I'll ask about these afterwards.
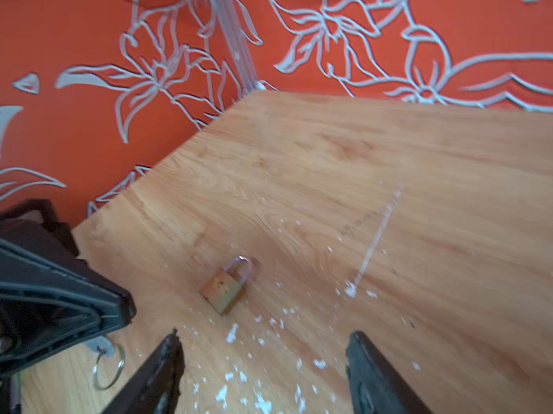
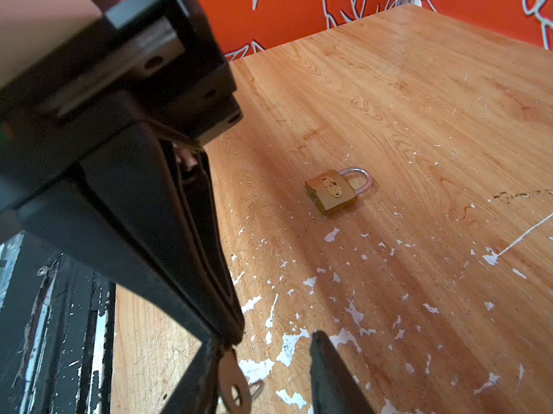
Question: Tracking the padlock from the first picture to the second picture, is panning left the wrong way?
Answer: yes

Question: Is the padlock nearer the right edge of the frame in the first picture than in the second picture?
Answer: no

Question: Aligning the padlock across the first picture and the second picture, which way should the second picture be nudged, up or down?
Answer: down

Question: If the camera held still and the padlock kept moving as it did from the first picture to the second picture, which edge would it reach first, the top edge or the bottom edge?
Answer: the top edge

